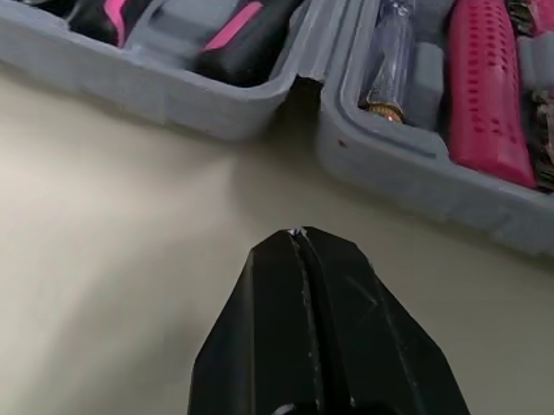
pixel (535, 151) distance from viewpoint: 5.7 inches
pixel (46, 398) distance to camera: 3.5 inches
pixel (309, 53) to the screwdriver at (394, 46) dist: 1.3 inches
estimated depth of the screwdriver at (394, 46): 6.1 inches
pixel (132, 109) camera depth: 5.0 inches
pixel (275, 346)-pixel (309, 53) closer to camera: pixel (275, 346)
